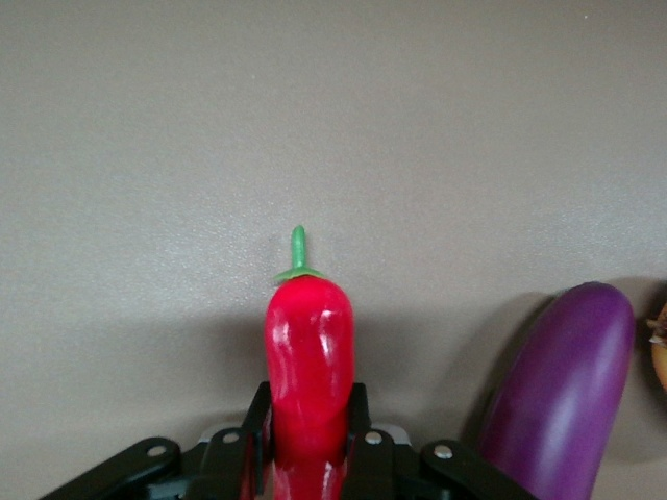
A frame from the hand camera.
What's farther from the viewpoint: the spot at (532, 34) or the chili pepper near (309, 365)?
spot at (532, 34)

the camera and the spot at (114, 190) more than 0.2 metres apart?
No.

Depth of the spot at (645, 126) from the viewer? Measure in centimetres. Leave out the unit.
19.6

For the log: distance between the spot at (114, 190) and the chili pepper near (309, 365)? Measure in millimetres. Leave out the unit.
103

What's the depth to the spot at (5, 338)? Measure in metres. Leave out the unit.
0.147

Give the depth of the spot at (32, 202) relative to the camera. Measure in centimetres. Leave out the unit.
15.3

